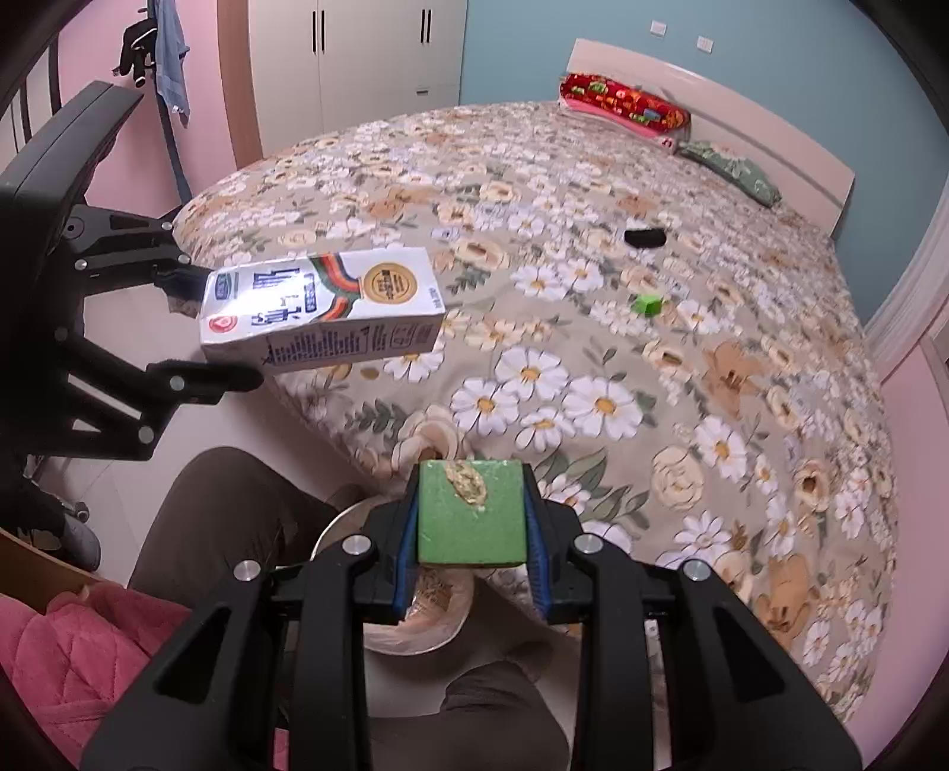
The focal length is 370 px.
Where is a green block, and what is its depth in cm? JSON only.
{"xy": [475, 534], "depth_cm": 9.1}
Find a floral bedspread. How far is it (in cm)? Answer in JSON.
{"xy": [719, 429], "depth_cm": 34.6}
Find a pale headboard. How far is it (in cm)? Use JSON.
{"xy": [713, 124], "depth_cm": 121.8}
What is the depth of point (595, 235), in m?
0.58
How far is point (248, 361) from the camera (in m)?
0.15
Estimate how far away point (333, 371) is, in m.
0.38
